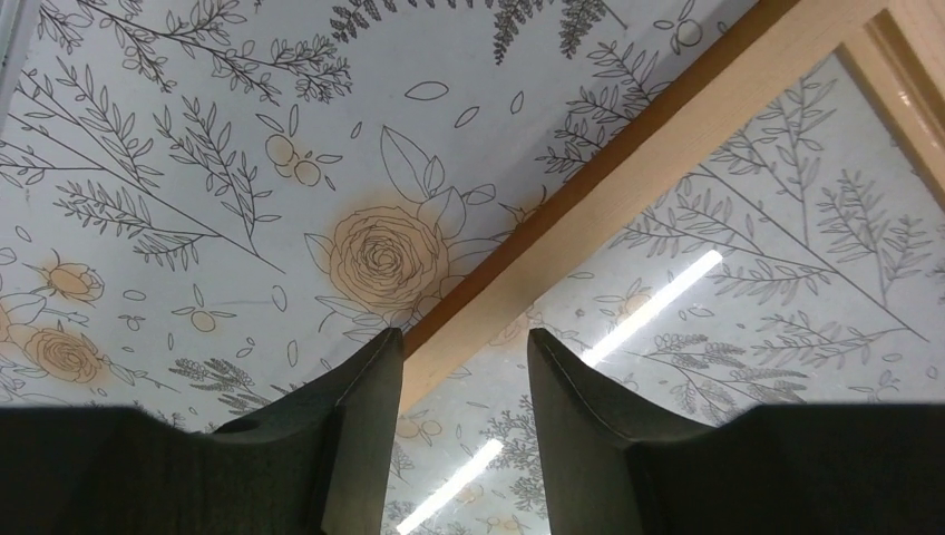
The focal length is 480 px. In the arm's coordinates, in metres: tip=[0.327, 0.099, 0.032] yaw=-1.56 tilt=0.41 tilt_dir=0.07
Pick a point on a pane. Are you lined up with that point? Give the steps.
Pane: at (805, 217)
Going straight down, the gripper lands at: (469, 310)
Error right in the picture ≈ 0.105 m
Error up in the picture ≈ 0.033 m
Picture right, in the arm's axes = (cos(yaw), sin(yaw)) = (cos(-1.56), sin(-1.56)) = (0.011, -1.000)
Picture up, in the arm's axes = (-sin(yaw), cos(yaw)) = (1.000, 0.011)
Move = error right × picture right + error up × picture up = 0.105 × (0.011, -1.000) + 0.033 × (1.000, 0.011) = (0.034, -0.105) m
Target = tip + move = (0.327, 0.099) + (0.034, -0.105) = (0.361, -0.006) m
Distance to move = √(0.034² + (-0.105)²) = 0.110 m
Lined up (within 0.02 m)? 0.110 ≥ 0.02, so no
